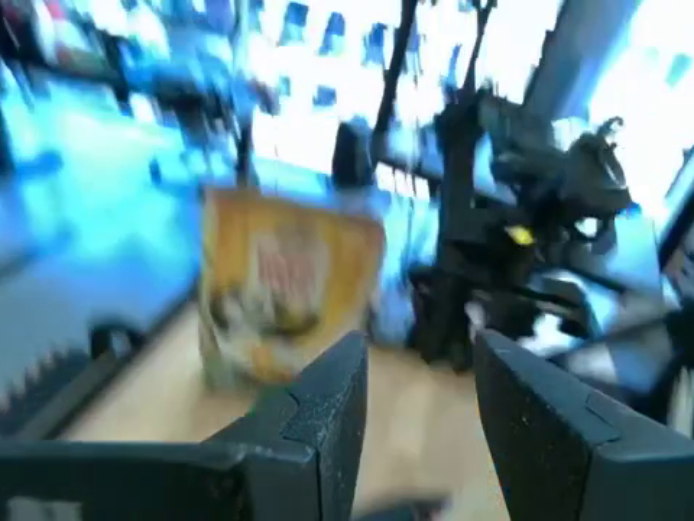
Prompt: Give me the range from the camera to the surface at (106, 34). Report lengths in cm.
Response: It's about 218.4 cm away.

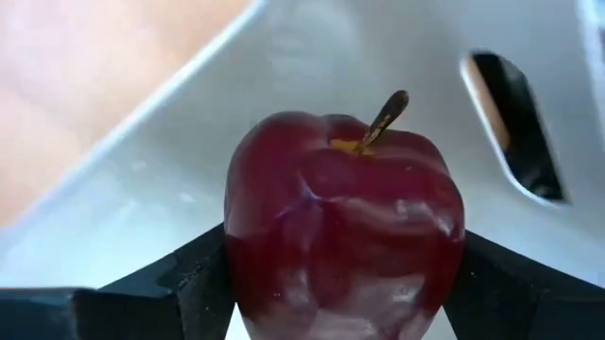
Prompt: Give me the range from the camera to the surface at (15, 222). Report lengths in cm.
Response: It's about 12.3 cm away.

